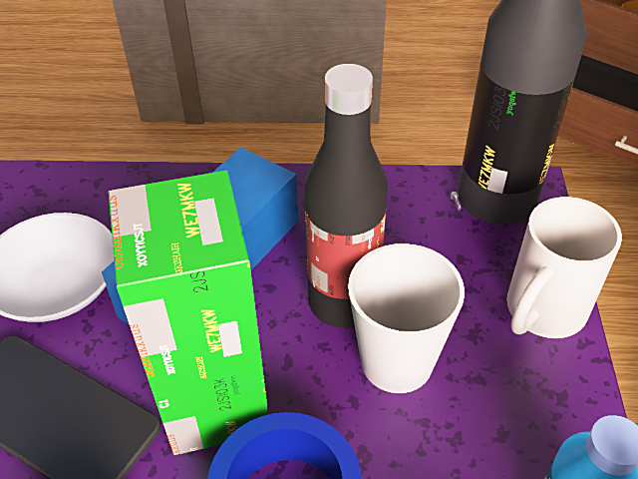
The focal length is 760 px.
How far is the mug at (558,274) from me, looking through this camera? In mm, please. Roughly is fine.
568
Of the two, the cup at (403,304) and the point at (14,78), which is closest to the camera?
cup at (403,304)
how much further back is the point at (110,28) compared to the bowl at (52,265)
In mm, please. Roughly is fine.
1756
Along the viewing direction, how far away is the point at (158,259)? In mm, please. Roughly is fine.
419
Report the depth value at the point at (249,188). In mm, please. Roughly is fine.
657
